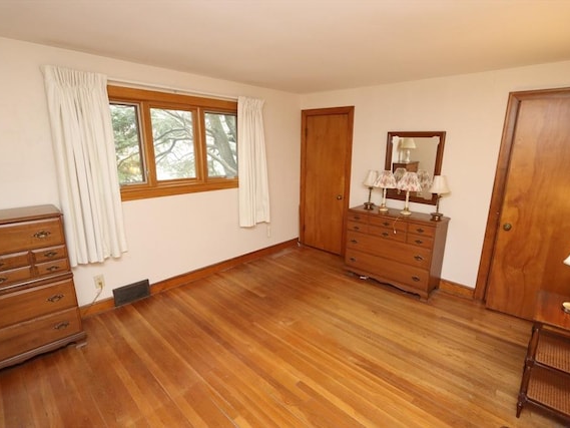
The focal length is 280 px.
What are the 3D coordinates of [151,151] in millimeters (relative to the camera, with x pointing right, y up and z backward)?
(-1327, 621, -2876)

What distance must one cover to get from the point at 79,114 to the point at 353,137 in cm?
291

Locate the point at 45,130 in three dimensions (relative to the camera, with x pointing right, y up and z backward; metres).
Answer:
(-1.88, 0.65, -2.28)

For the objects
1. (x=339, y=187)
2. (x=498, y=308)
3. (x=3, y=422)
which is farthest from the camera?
(x=339, y=187)

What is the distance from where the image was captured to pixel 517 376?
6.50 ft

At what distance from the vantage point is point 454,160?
2.94 meters

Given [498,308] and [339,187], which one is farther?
[339,187]

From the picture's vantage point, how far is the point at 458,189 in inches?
116

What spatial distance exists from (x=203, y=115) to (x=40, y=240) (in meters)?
1.91

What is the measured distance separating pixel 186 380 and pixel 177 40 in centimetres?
237

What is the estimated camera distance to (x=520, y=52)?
82.7 inches

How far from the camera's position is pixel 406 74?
2.85 m

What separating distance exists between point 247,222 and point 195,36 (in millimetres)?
2223

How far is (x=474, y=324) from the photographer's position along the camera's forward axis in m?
2.58

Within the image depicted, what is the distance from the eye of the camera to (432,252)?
2.85 meters

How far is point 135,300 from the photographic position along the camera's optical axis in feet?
9.70

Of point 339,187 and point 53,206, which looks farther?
point 339,187

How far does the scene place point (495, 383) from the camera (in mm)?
1926

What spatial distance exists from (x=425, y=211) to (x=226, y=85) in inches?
106

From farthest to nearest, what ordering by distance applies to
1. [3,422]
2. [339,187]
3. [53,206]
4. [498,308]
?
[339,187] → [498,308] → [53,206] → [3,422]

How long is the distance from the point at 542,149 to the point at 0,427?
4.25 meters

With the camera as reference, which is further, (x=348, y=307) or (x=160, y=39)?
(x=348, y=307)

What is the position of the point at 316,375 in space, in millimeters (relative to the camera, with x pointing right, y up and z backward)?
(221, -1137, -2003)
